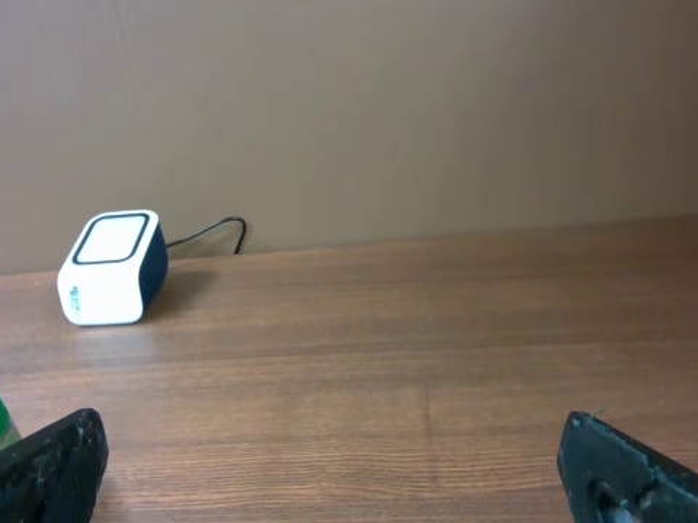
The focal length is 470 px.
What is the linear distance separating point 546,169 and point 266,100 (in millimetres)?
359

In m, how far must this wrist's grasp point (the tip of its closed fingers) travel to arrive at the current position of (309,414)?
0.28

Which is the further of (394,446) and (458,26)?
(458,26)

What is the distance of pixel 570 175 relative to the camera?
2.004 feet

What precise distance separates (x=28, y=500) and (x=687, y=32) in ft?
2.32

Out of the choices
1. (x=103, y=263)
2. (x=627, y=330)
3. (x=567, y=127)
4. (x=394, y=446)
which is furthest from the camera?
(x=567, y=127)

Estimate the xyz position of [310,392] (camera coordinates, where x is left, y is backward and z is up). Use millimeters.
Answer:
(31, -379, -106)

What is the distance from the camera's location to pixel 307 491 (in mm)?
295

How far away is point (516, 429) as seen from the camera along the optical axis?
1.089 feet

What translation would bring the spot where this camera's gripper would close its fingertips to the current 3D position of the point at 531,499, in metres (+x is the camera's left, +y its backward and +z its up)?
(-0.112, -0.188, -0.107)

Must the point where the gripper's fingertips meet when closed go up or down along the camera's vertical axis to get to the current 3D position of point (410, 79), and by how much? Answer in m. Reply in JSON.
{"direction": "up", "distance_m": 0.249}

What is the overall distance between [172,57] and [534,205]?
48.5cm

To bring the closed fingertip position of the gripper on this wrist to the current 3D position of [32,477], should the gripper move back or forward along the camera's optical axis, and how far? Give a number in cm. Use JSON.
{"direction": "back", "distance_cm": 2.4}

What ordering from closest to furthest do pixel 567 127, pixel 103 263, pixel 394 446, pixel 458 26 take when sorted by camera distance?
pixel 394 446
pixel 103 263
pixel 458 26
pixel 567 127

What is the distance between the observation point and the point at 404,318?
0.47 metres

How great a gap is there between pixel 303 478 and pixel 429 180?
41.2cm

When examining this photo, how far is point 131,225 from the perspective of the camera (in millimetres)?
528

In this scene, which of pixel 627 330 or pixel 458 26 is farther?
pixel 458 26

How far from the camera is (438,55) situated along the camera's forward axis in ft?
1.79

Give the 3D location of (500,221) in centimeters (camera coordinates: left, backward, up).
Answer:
(-20.2, -63.5, 5.3)

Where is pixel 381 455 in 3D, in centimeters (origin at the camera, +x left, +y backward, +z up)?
(-2.2, -31.8, -13.0)

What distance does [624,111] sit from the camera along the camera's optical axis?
22.76 inches

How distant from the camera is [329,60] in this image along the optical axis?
542 mm

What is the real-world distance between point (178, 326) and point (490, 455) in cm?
32.3

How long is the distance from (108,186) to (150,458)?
1.304ft

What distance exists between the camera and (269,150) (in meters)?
0.58

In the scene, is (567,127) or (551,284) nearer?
(551,284)
